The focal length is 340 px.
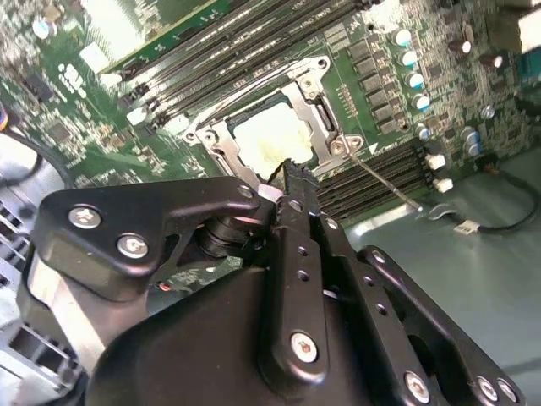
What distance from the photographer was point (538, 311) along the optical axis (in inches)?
6.10

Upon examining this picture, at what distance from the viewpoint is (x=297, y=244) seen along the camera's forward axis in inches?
3.70

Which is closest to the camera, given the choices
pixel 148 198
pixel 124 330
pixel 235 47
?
pixel 124 330

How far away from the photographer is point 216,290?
75 mm

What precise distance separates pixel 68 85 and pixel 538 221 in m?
0.28

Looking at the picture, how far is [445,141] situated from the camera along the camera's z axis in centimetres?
22.3

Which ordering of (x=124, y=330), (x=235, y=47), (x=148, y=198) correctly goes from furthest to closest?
(x=235, y=47) > (x=148, y=198) > (x=124, y=330)

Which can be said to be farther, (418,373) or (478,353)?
(478,353)

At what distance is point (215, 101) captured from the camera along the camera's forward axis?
206mm

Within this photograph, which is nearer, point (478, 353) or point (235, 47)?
point (478, 353)

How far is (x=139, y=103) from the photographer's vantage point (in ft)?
0.65

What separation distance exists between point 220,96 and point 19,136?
0.433 ft

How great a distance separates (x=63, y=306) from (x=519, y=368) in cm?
17.5

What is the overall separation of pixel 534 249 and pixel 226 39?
0.20m

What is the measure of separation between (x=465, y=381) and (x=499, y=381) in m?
0.01

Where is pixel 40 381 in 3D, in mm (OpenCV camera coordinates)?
(-157, 124, 228)

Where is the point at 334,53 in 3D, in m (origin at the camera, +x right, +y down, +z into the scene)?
(0.038, -0.085, 0.193)

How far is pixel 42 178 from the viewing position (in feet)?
0.82

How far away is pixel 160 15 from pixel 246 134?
3.18 inches

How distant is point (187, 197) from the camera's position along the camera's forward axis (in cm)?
9.4

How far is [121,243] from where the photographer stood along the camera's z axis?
2.70 inches

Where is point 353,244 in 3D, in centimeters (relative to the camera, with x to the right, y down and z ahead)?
(6.3, 3.1, 24.8)

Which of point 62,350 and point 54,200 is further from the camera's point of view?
point 62,350
